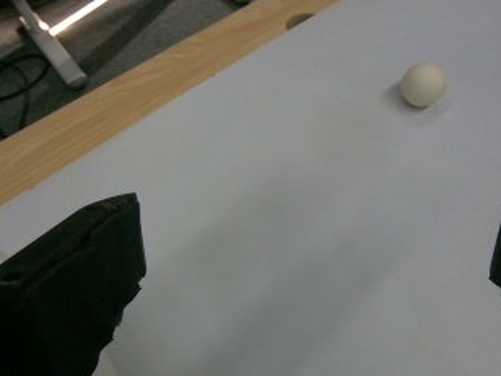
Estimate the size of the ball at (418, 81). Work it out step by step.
Physical size ≈ 3.9 cm
Edge pixels: (407, 70), (437, 100)
Apparent size = √((437 - 407)² + (100 - 70)²) = 42 px
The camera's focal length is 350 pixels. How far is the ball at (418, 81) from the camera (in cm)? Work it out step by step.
Distance = focal length × physical size / apparent size = 350 × 3.9 / 42 = 32.5 cm
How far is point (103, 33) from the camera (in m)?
1.424
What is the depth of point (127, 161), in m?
0.321
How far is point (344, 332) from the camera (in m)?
0.245
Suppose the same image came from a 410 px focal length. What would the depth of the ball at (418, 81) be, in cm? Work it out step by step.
Distance = focal length × physical size / apparent size = 410 × 3.9 / 42 = 38.1 cm
